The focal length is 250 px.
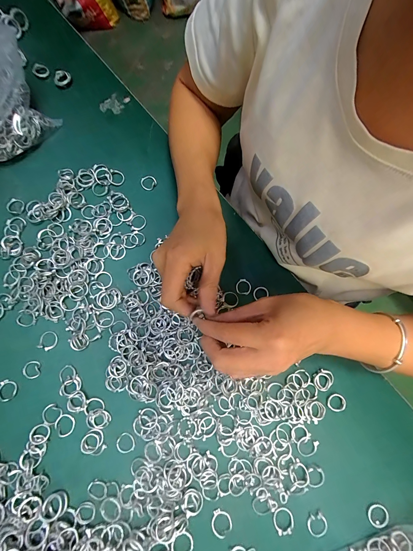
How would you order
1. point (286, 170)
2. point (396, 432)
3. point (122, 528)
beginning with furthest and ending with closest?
1. point (396, 432)
2. point (122, 528)
3. point (286, 170)

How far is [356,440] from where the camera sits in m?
0.295

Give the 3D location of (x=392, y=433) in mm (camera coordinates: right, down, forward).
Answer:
(223, 190, 300)

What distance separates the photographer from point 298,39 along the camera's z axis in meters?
0.185

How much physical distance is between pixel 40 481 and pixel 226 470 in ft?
0.687

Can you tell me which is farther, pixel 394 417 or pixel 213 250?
pixel 394 417

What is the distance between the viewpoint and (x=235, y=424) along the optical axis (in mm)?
295

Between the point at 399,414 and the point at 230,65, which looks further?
the point at 399,414

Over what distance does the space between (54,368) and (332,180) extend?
14.26 inches

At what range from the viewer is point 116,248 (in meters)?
0.332

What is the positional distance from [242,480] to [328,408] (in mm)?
130

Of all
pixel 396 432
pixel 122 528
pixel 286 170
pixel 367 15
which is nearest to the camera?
pixel 367 15

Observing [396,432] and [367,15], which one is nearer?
[367,15]

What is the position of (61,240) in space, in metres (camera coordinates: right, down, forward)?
(-0.192, -0.046, 0.330)

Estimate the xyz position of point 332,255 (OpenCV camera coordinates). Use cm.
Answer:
(11.6, -1.8, 23.0)

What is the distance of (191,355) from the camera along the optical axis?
0.308 meters

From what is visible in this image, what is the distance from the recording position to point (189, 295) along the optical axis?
0.243 m

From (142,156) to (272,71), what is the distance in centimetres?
21.2

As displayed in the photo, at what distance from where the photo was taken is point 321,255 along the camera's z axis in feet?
0.780

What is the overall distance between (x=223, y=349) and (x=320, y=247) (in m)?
0.131

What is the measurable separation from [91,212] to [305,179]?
0.891 ft

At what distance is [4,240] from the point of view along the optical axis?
32.4 cm

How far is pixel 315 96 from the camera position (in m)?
0.195
